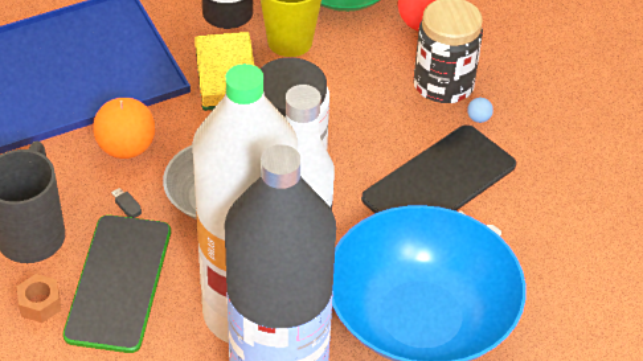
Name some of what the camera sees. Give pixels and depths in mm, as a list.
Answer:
- phone (118, 284): 1297 mm
- ball (479, 110): 1444 mm
- nut (41, 307): 1261 mm

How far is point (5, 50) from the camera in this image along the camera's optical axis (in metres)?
1.512

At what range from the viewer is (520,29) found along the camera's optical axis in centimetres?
156.2

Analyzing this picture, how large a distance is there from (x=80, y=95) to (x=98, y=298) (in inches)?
11.04

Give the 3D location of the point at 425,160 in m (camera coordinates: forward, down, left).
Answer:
(1.414, -0.021, -0.107)

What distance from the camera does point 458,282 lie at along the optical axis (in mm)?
1313

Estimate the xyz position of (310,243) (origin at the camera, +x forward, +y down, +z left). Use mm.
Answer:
(1034, 48, 9)

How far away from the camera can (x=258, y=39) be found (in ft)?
5.054

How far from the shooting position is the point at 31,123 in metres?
1.440

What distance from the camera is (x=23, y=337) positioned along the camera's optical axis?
126.3 cm

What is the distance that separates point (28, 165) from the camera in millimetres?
1310

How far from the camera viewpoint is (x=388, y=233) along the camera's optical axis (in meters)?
1.314
